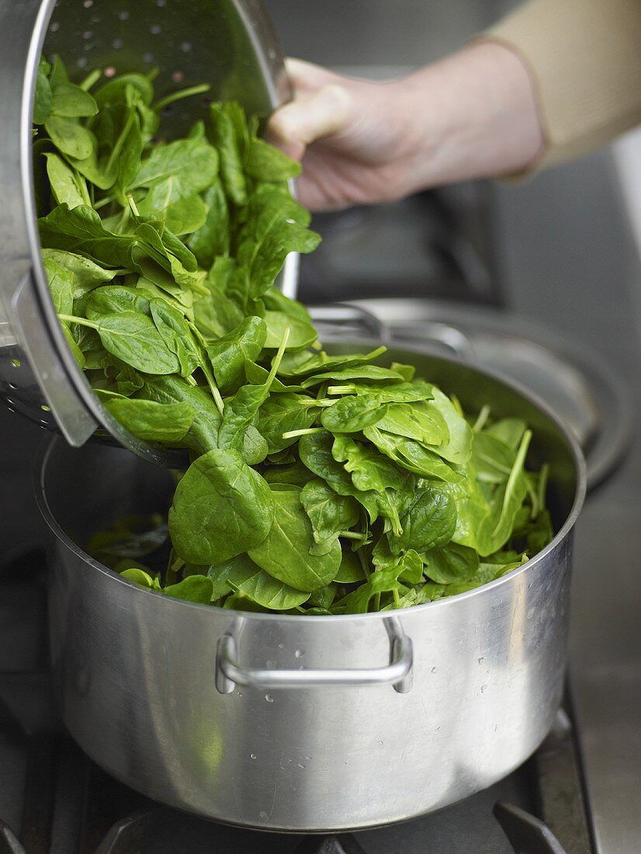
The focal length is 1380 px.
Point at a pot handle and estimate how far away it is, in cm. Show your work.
Pixel: (317, 676)
Endpoints: (216, 673), (410, 666)
Span in pixels = √((410 - 216)² + (673 - 666)²) = 194 px
True span ≈ 8.4 cm
Distance = focal length · true span / span in pixels = 1380 · 8.4 / 194 = 59.8 cm
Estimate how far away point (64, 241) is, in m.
0.691
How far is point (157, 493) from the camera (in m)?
0.864
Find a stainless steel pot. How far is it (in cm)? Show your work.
Pixel: (306, 671)
Endpoints: (54, 666), (563, 657)
Span in pixels = √((563 - 54)² + (666 - 657)²) = 509 px
True span ≈ 23.8 cm
Distance = focal length · true span / span in pixels = 1380 · 23.8 / 509 = 64.5 cm
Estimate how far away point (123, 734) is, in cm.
66.8
